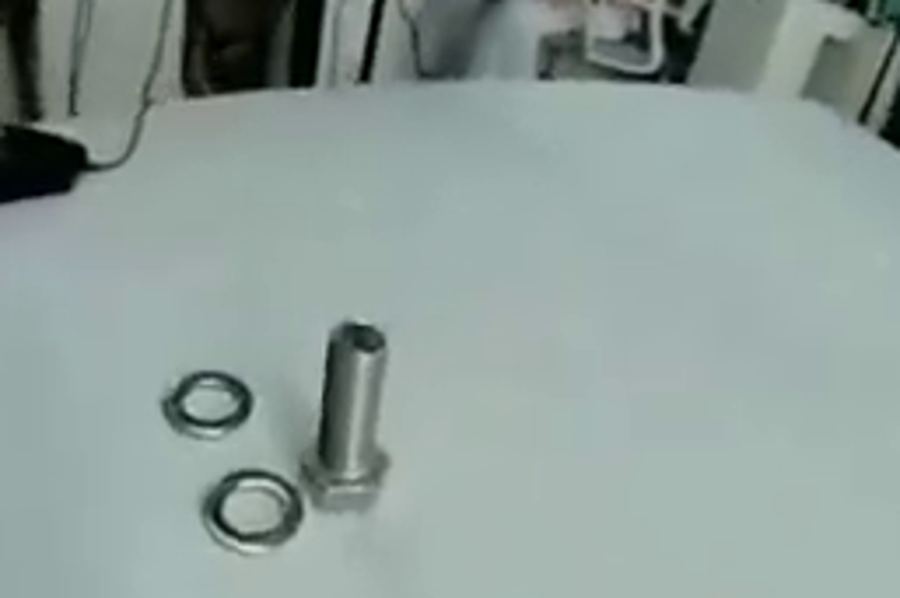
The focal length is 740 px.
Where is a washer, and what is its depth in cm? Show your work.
Position in the image: (246, 487)
Opposite edges: (204, 510), (302, 510)
Size in the image = 302 - 204 = 98 px
Real size: about 3.4 cm
Depth = focal length * real size / size in the image = 740 * 3.4 / 98 = 25.7 cm
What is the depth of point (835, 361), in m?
0.41
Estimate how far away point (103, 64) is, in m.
1.62
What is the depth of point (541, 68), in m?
1.98
